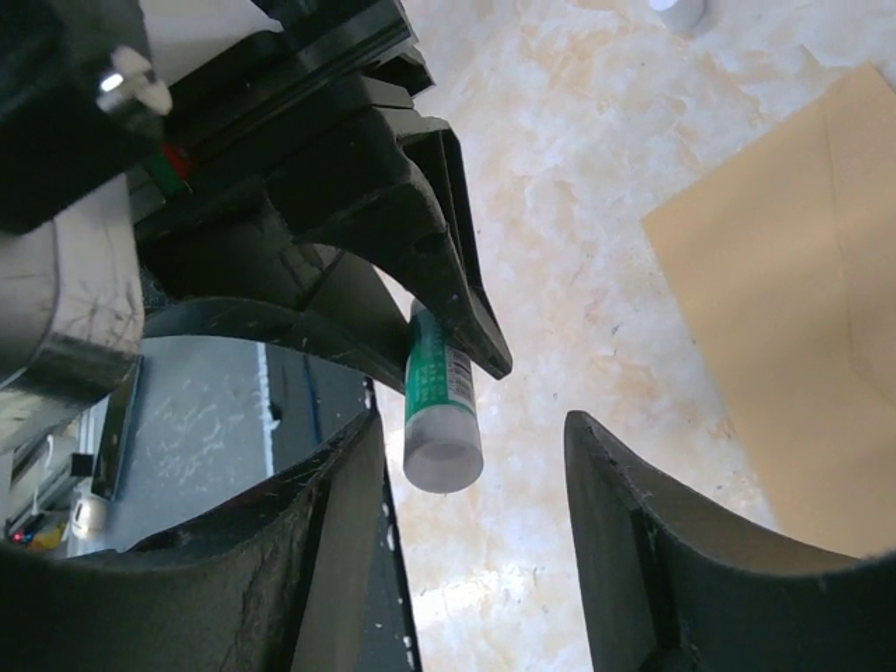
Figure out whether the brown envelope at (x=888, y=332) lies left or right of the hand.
Right!
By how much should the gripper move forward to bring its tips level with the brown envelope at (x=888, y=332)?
That'd be 0.060 m.
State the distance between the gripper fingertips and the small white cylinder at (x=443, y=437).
It's 0.009 m.
